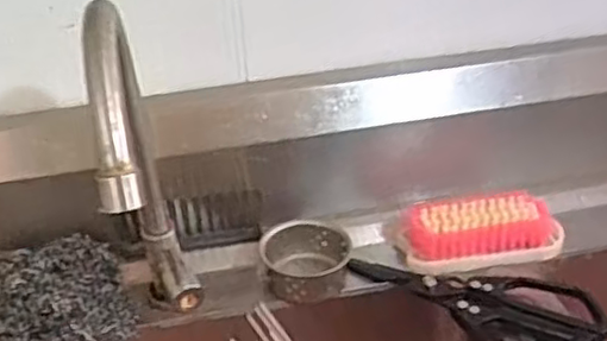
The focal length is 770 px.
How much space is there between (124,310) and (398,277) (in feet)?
0.731

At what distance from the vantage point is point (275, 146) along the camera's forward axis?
0.669m

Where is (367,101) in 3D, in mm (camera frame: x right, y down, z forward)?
(56, -61, 677)

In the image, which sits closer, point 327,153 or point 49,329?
point 49,329

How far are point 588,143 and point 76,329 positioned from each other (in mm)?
522

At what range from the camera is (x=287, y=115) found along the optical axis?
0.648 m

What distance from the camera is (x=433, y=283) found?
63.3 cm

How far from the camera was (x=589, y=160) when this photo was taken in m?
0.785

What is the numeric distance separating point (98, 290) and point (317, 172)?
8.64 inches

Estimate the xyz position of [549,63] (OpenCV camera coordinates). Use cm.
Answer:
(22.2, -9.7, 69.7)

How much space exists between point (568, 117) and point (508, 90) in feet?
0.366

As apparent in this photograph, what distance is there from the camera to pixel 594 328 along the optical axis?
565mm

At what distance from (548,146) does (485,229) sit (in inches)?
6.88

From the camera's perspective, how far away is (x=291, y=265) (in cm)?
67.6

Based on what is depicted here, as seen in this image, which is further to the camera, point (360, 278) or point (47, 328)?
point (360, 278)

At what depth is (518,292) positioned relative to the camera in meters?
0.629

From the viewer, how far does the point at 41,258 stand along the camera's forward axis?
1.998 ft

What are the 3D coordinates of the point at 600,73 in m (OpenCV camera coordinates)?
(0.296, -0.098, 0.772)

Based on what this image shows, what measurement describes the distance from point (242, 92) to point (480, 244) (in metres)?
0.241

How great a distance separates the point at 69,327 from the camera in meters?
0.584

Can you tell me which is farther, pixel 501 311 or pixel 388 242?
pixel 388 242
